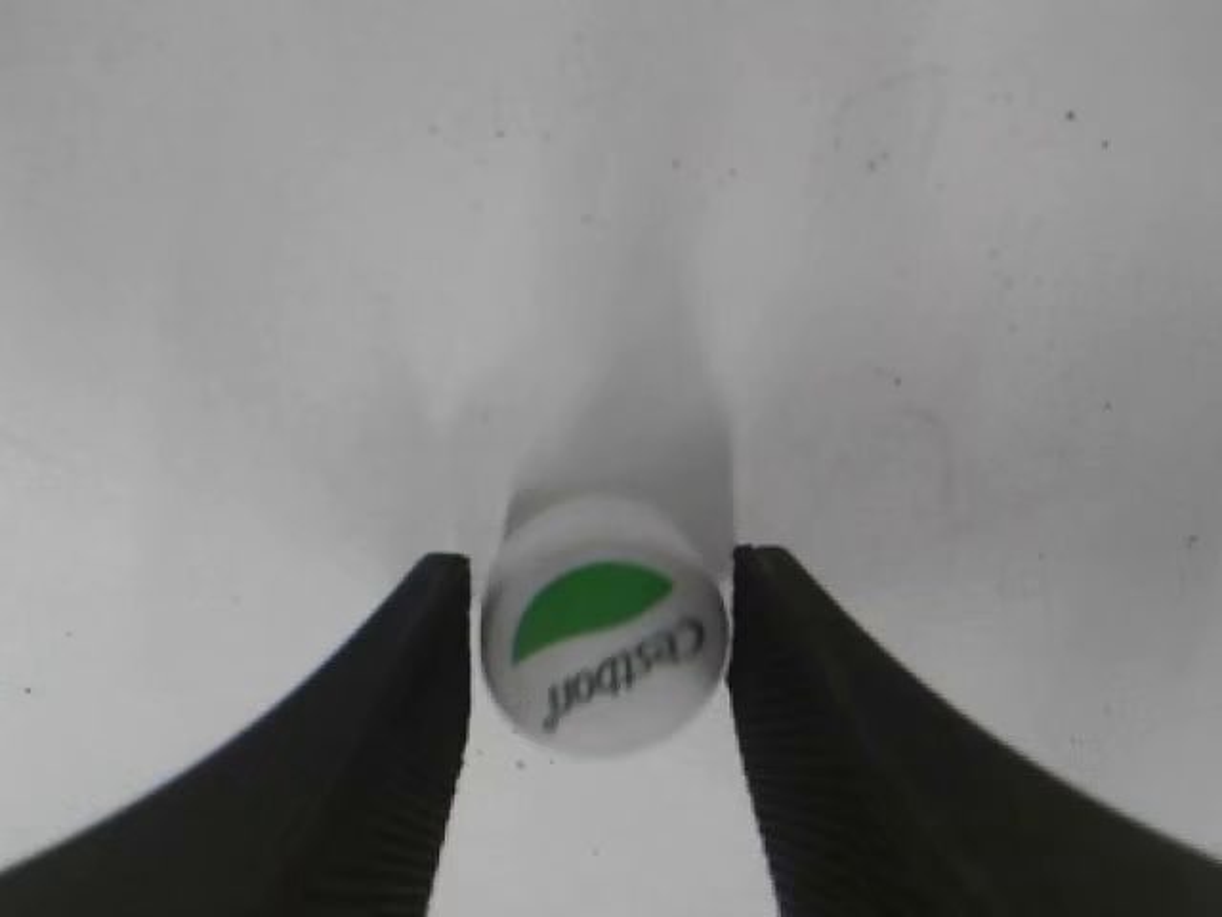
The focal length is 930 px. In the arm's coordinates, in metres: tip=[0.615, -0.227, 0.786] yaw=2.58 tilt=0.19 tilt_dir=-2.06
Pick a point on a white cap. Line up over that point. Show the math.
White cap: at (606, 652)
Going straight down, the gripper lands at: (606, 620)
Offset right in the picture ≈ -0.001 m
Offset up in the picture ≈ 0.001 m
Picture right, in the arm's axes = (cos(yaw), sin(yaw)) = (cos(2.58), sin(2.58)) = (-0.846, 0.533)
Picture up, in the arm's axes = (-sin(yaw), cos(yaw)) = (-0.533, -0.846)
Move = offset right · picture right + offset up · picture up = -0.001 · (-0.846, 0.533) + 0.001 · (-0.533, -0.846) = (0.000, -0.001) m
Goal = tip + move = (0.615, -0.227) + (0.000, -0.001) = (0.615, -0.228) m
Length of the move = √(0.000² + (-0.001)²) = 0.001 m
Lined up to begin with (within 0.02 m)? 0.001 < 0.02, so yes
